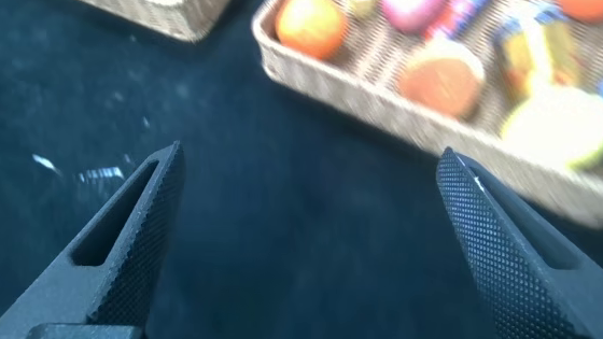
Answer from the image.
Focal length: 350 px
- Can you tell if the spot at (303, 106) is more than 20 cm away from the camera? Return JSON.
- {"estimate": true}
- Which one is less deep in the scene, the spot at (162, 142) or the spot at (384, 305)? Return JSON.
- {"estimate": "spot at (384, 305)"}
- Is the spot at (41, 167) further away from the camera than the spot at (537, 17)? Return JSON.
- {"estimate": true}
